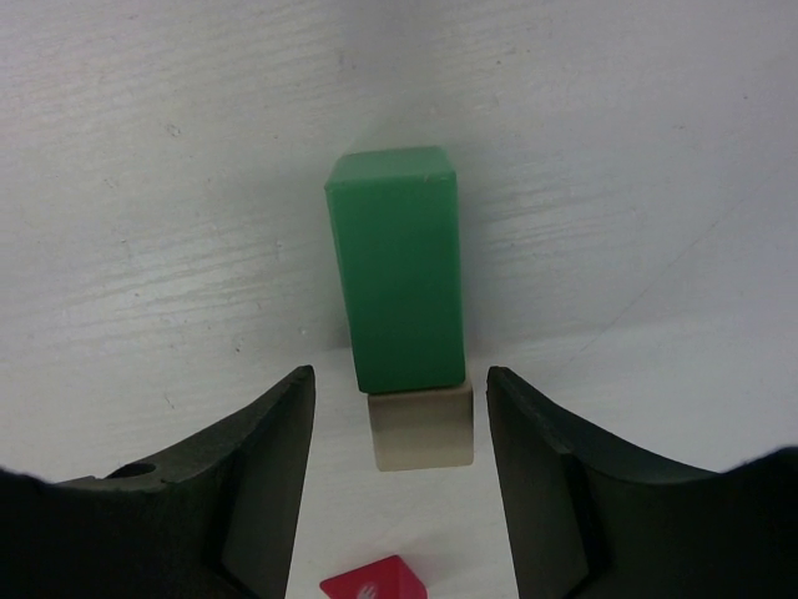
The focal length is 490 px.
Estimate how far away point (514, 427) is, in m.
0.112
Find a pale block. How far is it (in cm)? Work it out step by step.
Pixel: (424, 428)
Endpoints: (372, 434), (472, 422)
Size in pixels = √((472 − 372)² + (434 − 422)²) = 101 px
Physical size ≈ 2.9 cm
Distance = focal length × physical size ÷ size in pixels = 490 × 2.9 ÷ 101 = 14.1 cm
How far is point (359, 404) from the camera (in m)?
0.173
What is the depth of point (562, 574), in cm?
8.0
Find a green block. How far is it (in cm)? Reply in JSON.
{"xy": [397, 287], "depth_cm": 11.9}
